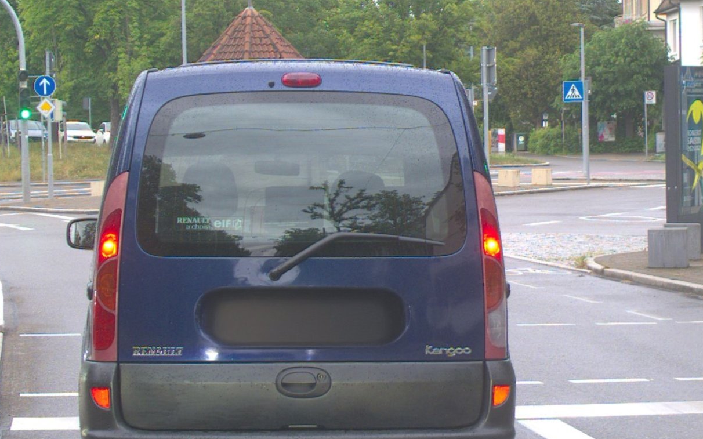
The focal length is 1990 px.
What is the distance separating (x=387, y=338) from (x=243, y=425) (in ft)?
1.94

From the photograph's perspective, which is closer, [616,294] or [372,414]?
[372,414]

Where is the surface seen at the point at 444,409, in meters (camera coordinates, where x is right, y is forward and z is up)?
(0.33, 7.03, -0.66)

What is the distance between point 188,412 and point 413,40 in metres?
73.2

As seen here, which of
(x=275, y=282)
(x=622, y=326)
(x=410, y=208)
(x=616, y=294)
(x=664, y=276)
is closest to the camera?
(x=275, y=282)

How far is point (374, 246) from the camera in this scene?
7.05 meters

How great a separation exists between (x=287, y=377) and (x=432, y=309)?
1.86ft

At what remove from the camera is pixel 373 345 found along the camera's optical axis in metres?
7.05

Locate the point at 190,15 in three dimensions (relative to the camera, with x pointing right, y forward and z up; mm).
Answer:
(-6438, 79285, 8091)

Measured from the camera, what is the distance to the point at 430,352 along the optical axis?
23.3 ft

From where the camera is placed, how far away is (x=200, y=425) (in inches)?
275

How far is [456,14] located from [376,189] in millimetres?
72322

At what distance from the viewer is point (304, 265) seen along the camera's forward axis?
280 inches

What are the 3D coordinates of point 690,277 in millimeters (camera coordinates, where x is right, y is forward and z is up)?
(3675, 21579, -623)

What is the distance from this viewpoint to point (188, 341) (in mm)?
7033

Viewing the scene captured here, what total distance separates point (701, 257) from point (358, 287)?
16397mm

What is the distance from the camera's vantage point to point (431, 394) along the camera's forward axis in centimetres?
705

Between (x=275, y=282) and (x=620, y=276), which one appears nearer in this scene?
(x=275, y=282)

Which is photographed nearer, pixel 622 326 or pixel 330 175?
pixel 330 175

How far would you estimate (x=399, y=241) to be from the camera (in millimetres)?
7247

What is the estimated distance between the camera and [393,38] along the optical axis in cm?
7716

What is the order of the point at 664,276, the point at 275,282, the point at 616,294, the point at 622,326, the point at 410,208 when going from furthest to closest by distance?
the point at 664,276 > the point at 616,294 > the point at 622,326 > the point at 410,208 > the point at 275,282

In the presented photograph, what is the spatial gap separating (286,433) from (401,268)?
0.71 metres
